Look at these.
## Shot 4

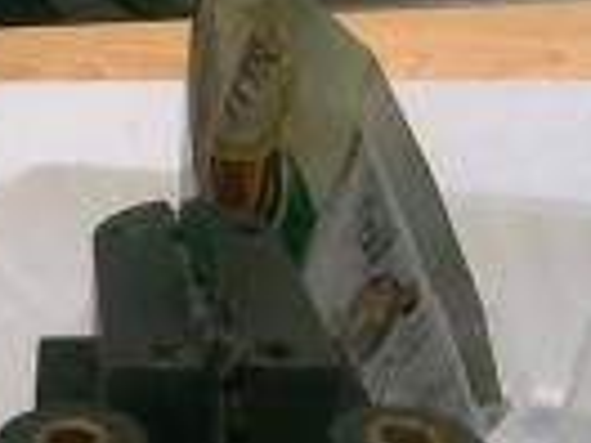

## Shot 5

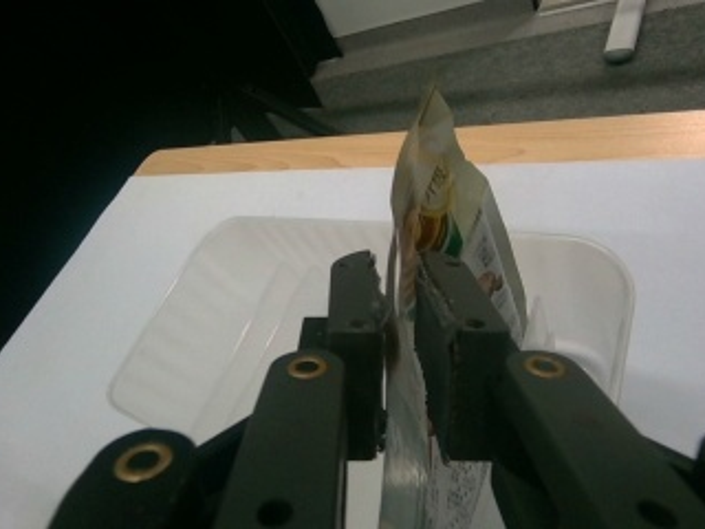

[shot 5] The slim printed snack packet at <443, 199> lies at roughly 13.7 cm from the camera.
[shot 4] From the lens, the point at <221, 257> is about 9.7 cm away.
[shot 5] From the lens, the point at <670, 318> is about 23.8 cm away.
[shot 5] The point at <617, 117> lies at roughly 34.6 cm from the camera.
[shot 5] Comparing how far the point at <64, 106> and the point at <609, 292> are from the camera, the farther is the point at <64, 106>.
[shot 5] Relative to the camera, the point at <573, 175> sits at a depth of 31.1 cm.
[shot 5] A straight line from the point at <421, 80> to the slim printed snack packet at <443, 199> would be 160.2 cm long.
